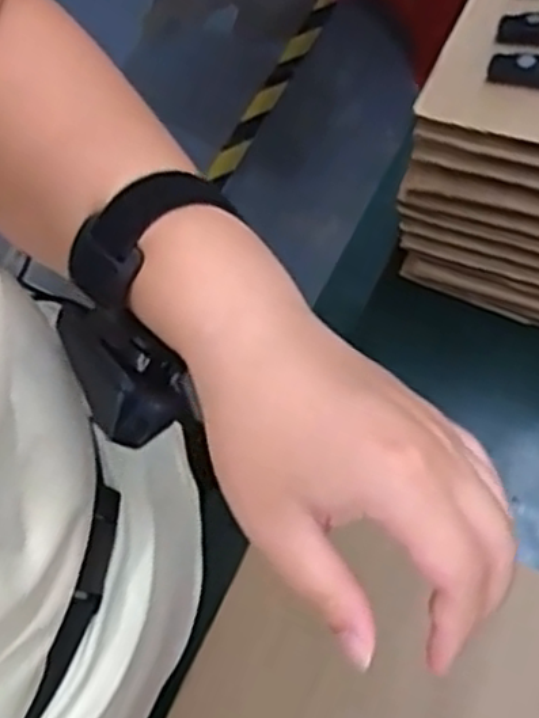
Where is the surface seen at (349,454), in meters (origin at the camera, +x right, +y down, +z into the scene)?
(0.025, 0.030, 0.275)

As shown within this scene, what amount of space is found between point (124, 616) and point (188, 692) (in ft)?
0.535

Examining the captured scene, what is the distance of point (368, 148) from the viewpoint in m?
1.630

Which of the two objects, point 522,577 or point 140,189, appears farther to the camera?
point 522,577

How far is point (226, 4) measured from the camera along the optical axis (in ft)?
6.178

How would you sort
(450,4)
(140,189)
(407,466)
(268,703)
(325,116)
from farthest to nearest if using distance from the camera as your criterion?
(325,116), (450,4), (268,703), (140,189), (407,466)

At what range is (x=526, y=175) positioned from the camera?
525 millimetres

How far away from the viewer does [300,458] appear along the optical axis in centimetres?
28.1

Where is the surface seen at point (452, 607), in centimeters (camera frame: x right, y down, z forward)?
(6.0, 8.1, 28.1)

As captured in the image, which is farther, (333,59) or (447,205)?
(333,59)

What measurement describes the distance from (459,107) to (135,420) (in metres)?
0.287

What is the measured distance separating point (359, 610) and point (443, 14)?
1.415 metres

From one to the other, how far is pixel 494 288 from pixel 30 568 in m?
0.422

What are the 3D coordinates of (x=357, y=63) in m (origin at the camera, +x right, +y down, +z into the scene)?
(0.172, -0.571, 1.711)

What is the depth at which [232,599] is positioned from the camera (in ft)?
1.899

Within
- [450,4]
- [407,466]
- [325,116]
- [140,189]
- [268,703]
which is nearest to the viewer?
[407,466]

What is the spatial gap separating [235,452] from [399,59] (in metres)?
1.515

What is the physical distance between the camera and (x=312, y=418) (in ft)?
0.923

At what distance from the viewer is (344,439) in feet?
0.908

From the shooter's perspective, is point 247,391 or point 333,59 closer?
point 247,391

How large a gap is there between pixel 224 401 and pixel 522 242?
343 millimetres

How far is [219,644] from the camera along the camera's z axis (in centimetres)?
57.6

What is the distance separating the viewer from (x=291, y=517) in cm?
28.4
